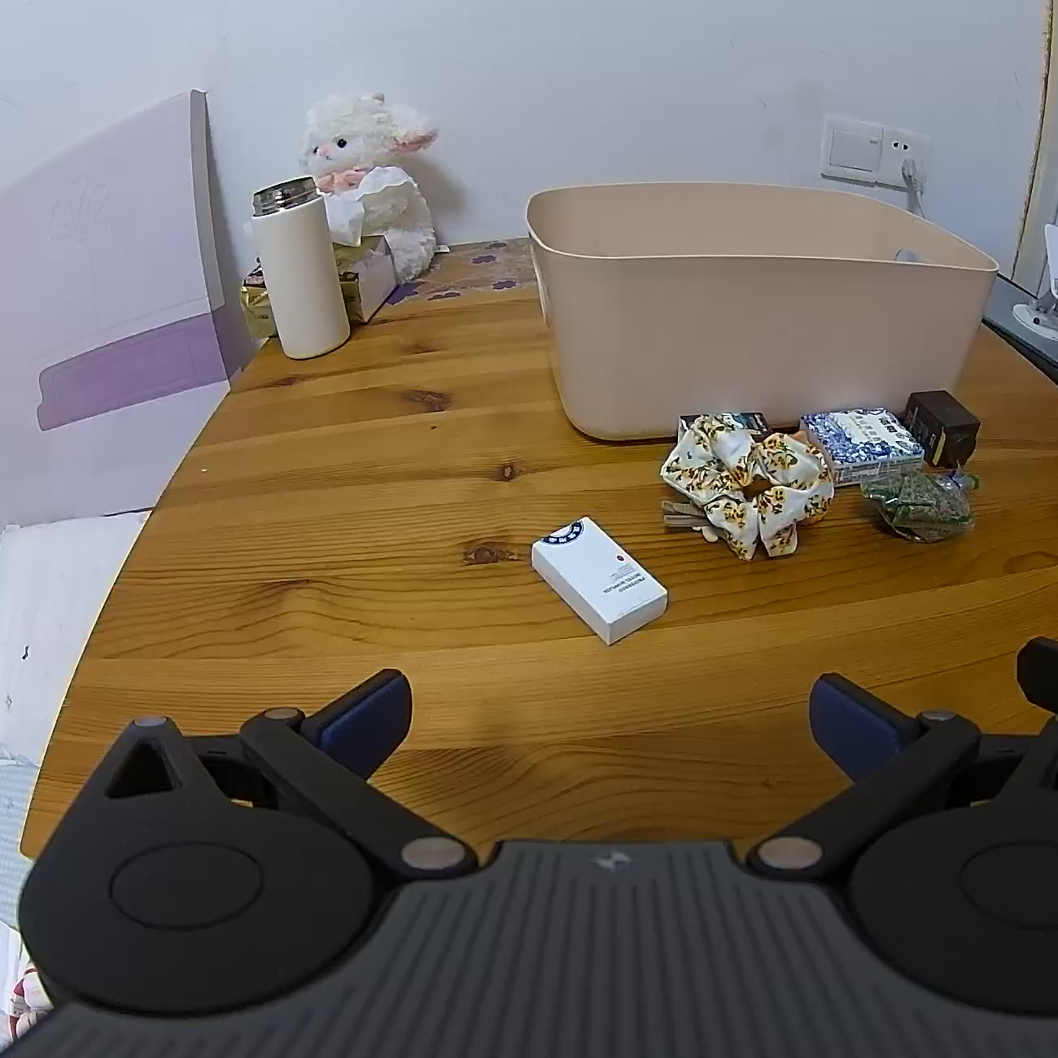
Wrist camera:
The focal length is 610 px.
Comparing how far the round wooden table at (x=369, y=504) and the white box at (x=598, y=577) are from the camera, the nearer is the white box.
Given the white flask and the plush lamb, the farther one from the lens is the plush lamb.
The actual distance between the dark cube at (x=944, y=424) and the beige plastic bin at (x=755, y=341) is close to 5.1 inches.
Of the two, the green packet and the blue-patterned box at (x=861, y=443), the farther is the blue-patterned box.
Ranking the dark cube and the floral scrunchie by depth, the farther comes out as the dark cube.
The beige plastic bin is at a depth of 11.9 inches.
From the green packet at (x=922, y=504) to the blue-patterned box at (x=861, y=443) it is 2.4 inches.
